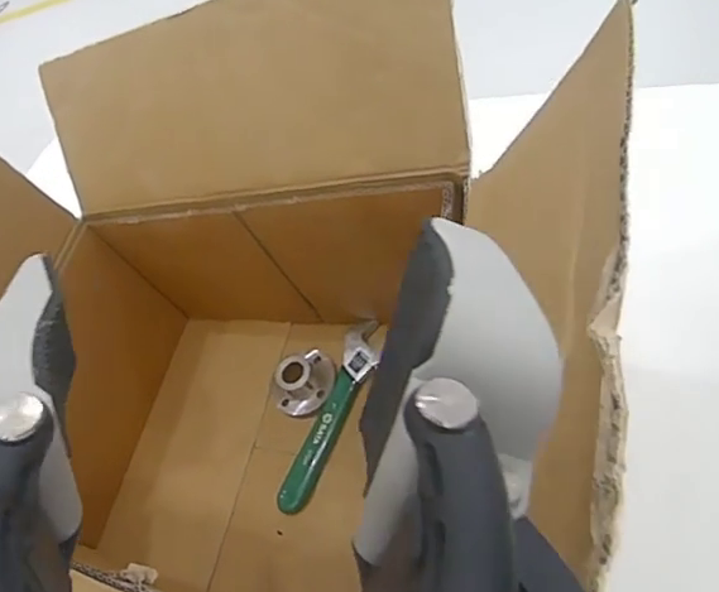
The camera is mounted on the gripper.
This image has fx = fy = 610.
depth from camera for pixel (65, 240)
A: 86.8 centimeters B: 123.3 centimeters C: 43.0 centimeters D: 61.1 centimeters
C

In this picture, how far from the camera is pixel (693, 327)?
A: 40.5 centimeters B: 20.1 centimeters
A

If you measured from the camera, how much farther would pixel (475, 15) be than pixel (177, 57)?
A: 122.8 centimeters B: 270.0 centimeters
A

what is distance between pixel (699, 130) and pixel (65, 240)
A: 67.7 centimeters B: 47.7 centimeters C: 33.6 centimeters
B

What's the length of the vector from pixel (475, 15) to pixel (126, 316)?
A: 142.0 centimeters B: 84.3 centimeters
A

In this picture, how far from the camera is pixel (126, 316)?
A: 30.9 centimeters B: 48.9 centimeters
B

